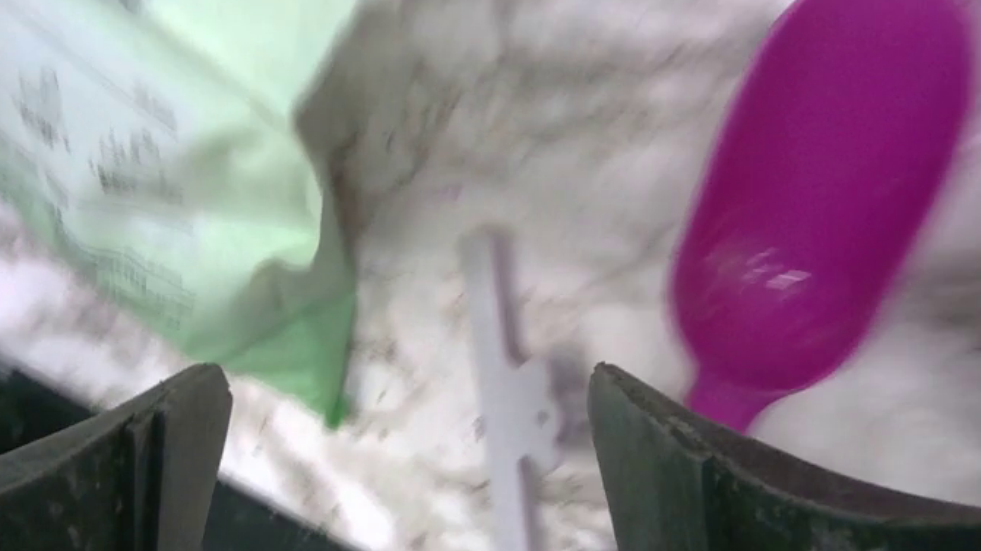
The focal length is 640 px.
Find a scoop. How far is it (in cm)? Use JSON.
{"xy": [832, 157], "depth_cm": 17.0}
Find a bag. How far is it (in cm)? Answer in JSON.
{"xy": [139, 53], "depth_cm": 18.0}
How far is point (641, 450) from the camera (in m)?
0.113
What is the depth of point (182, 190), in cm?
20.8
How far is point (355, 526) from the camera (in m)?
0.331
